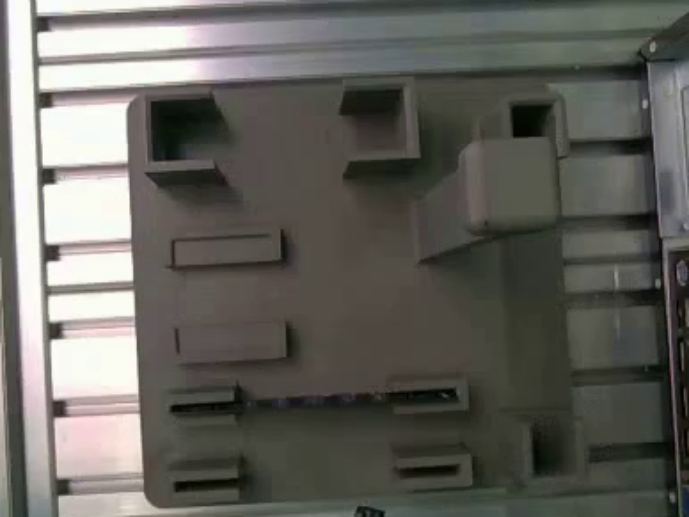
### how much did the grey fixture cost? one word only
unknown

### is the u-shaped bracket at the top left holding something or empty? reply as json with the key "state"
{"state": "empty"}

### Along the viewing direction, how far away is the grey holder at (318, 238) (m)?
It's roughly 0.356 metres from the lens.

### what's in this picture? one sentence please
a grey board with several raised brackets and slots sits on a ridged, shiny metal surface.

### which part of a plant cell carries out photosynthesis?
the chloroplast

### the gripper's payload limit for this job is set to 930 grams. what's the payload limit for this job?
the payload limit is 930 grams.

### Checking: how far is point (396, 432) from my camera right now (m)?
Maybe 0.353 metres.

